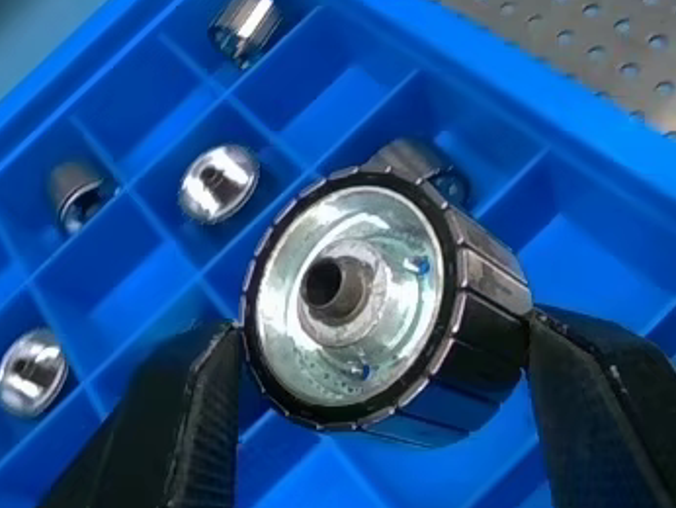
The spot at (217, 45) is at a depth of 320 mm.
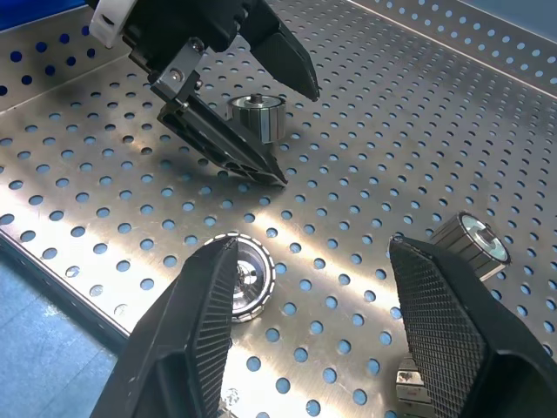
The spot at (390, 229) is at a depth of 220 mm.
